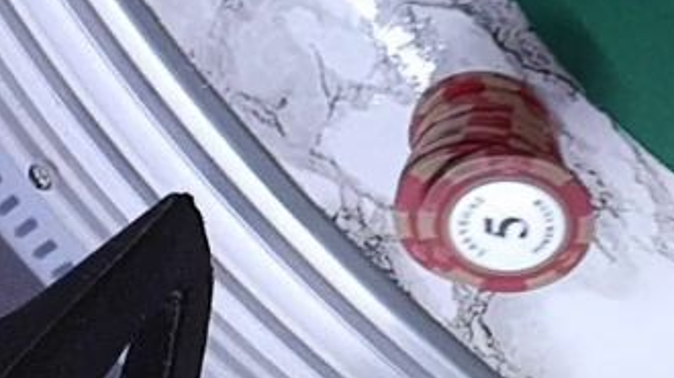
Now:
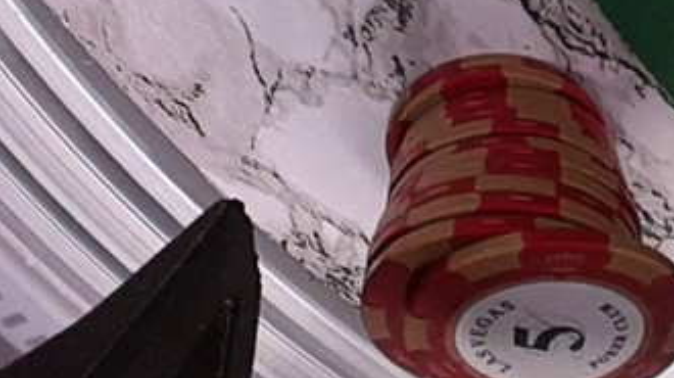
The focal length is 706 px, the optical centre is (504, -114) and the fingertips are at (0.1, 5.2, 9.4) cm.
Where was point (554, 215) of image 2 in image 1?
[504, 144]
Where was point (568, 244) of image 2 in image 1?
[511, 157]
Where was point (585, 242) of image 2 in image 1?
[521, 156]
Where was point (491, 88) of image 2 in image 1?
[474, 90]
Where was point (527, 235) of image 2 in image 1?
[487, 153]
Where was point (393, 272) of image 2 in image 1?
[412, 184]
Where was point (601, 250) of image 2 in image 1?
[530, 161]
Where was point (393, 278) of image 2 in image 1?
[412, 188]
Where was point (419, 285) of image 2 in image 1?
[427, 190]
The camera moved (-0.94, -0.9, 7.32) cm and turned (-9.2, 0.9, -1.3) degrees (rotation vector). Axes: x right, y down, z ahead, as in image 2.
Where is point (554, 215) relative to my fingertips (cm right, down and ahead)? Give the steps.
In image 1: (504, 144)
Lens distortion: large, but it mostly cancels out here
Corrected for the turn = (504, 144) rotated by (9.2, -0.9, 1.3) degrees = (489, 21)
Disparity in y = 21 − 215 = -194 px
Pixels from centre = 21 − (-114) = 135 px
Depth = (focal length × move down − pixels from centre × move ahead) / disparity = (706 × (-0.9) − 135 × 7.32) / (-194) = (-635.4 − 988.2) / (-194) = -1623.6 / (-194) = 8.4 cm
Right of the camera ≈ 0.6 cm
Down from the camera ≈ 4.2 cm
From the fingertips = (right, down, depth) − fingertips = (0.6, 4.2, 8.4) − (0.1, 5.2, 9.4) = (0.5, -1.0, -1.0) cm
Between the fingers? maybe
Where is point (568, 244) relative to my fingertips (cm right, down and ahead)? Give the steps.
In image 1: (511, 157)
Lens distortion: large, but it mostly cancels out here
Corrected for the turn = (511, 157) rotated by (9.2, -0.9, 1.3) degrees = (495, 33)
Disparity in y = 33 − 244 = -211 px
Pixels from centre = 33 − (-114) = 147 px
Depth = (focal length × move down − pixels from centre × move ahead) / disparity = (706 × (-0.9) − 147 × 7.32) / (-211) = (-635.4 − 1076.04) / (-211) = -1711.44 / (-211) = 8.1 cm
Right of the camera ≈ 0.8 cm
Down from the camera ≈ 4.5 cm
From the fingertips = (right, down, depth) − fingertips = (0.8, 4.5, 8.1) − (0.1, 5.2, 9.4) = (0.7, -0.7, -1.3) cm
Between the fingers? maybe
